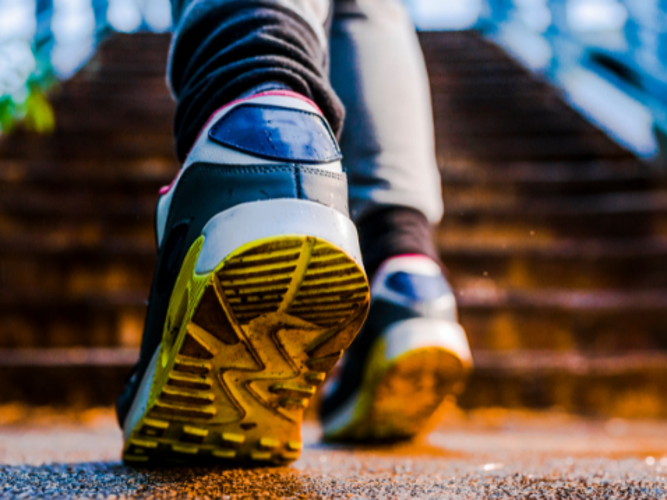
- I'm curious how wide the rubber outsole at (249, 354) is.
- Approximately 92 mm
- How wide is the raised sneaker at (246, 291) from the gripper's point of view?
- Approximately 114 mm
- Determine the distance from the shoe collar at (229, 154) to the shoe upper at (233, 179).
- Approximately 14 mm
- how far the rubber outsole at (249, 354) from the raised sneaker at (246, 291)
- Approximately 41 mm
